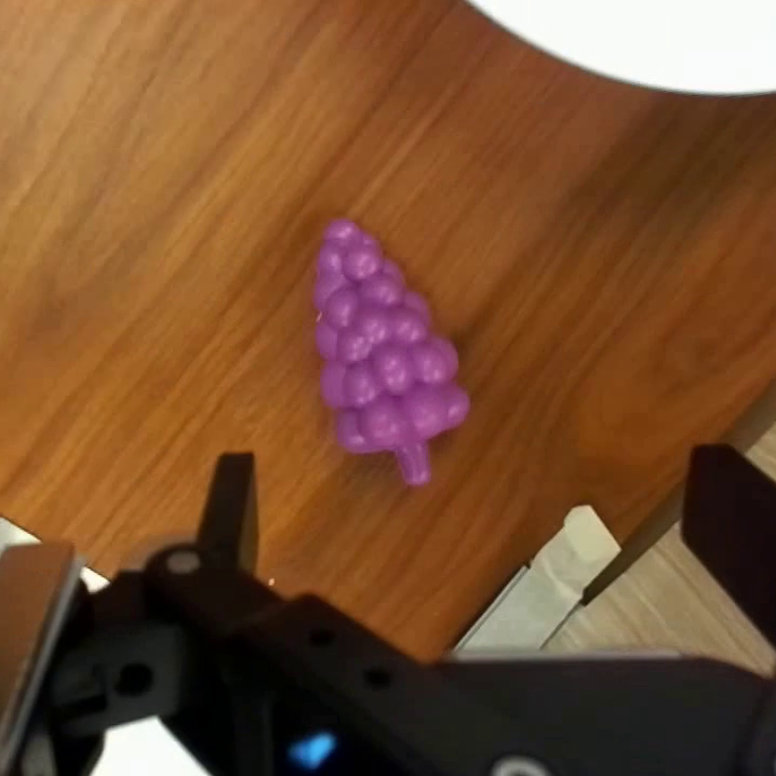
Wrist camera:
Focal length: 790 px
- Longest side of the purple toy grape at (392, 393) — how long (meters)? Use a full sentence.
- The longest side of the purple toy grape at (392, 393) is approximately 0.086 m.
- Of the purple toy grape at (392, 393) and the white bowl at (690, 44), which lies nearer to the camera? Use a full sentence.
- Looking at the purple toy grape at (392, 393) and the white bowl at (690, 44), what sits nearer the lens is the white bowl.
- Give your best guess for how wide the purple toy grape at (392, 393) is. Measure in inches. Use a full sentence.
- In reality, the purple toy grape at (392, 393) is 1.4 in wide.
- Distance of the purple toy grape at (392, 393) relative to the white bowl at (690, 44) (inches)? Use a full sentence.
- The 3D distance between the white bowl at (690, 44) and the purple toy grape at (392, 393) comes to 4.6 in.
